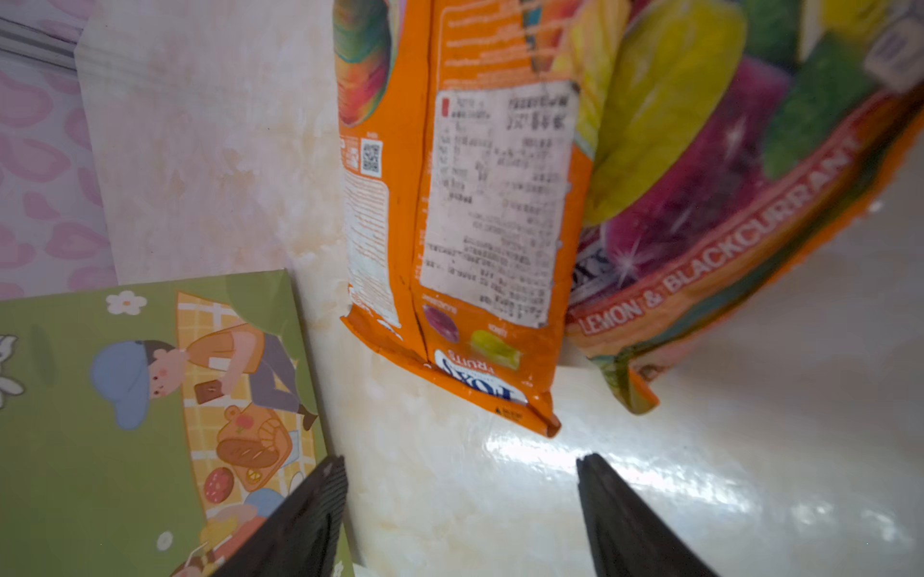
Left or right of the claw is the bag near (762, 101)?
right

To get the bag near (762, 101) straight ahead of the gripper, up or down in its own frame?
up

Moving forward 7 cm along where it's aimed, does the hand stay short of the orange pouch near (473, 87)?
no

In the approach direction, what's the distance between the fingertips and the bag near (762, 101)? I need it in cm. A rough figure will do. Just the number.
1

